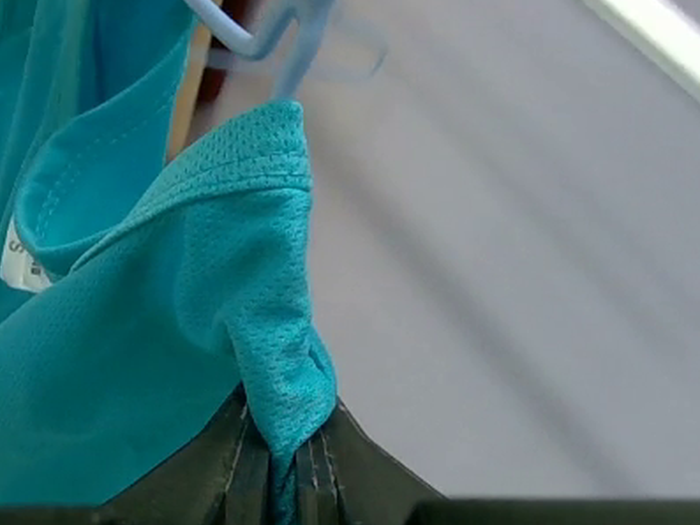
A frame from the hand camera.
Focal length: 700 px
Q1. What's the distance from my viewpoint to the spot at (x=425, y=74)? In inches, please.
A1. 25.2 inches

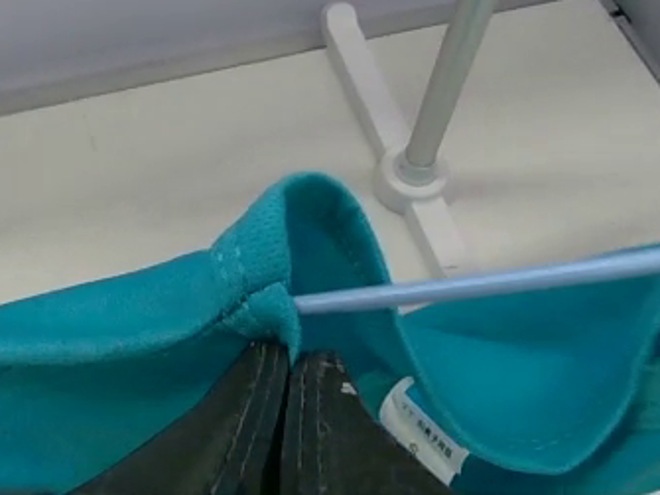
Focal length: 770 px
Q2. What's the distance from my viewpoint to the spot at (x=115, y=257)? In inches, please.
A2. 22.7 inches

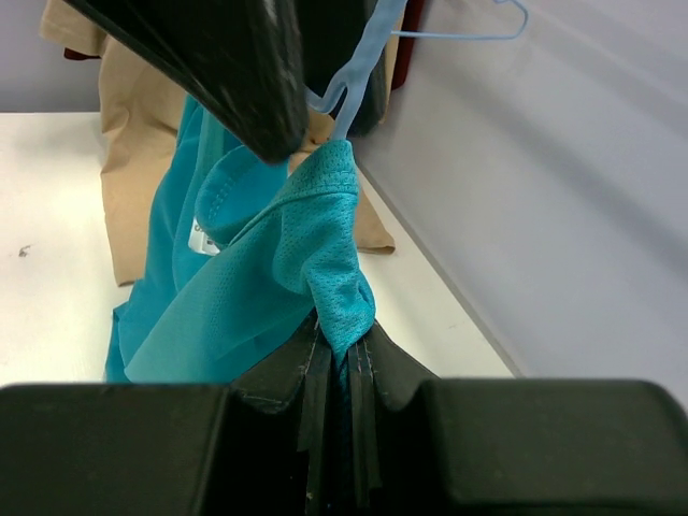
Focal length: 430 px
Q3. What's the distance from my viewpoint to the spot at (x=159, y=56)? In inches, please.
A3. 4.0 inches

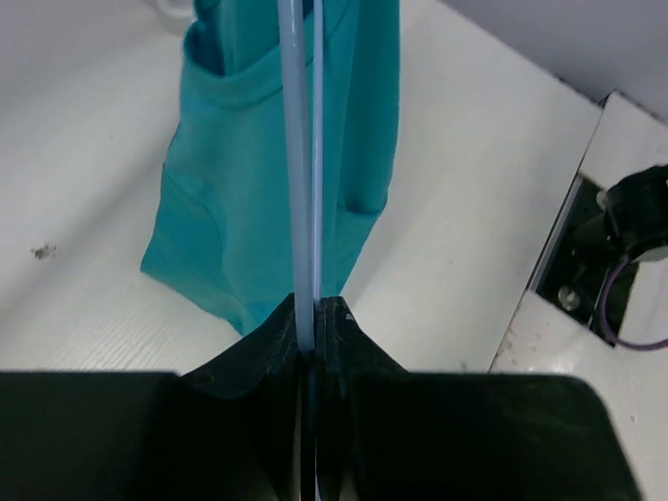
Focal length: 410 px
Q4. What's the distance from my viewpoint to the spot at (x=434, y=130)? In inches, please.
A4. 20.9 inches

